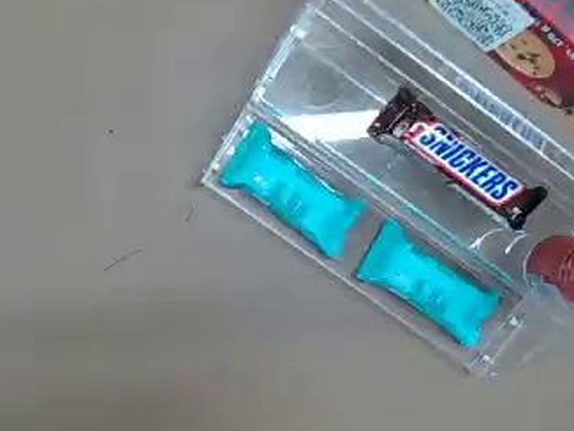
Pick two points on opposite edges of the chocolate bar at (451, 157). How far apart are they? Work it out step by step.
True size ~ 13.5 cm
Edge pixels: (384, 108), (529, 214)
Size in pixels = sqrt((529 - 384)**2 + (214 - 108)**2) = 180 px
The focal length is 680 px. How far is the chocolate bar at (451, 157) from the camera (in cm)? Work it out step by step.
Distance = focal length * true size / size in pixels = 680 * 13.5 / 180 = 51.0 cm
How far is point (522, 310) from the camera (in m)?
0.622
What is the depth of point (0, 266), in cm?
61.6
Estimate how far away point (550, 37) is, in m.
0.370
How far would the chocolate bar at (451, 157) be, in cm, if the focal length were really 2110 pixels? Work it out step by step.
Distance = focal length * true size / size in pixels = 2110 * 13.5 / 180 = 158.2 cm
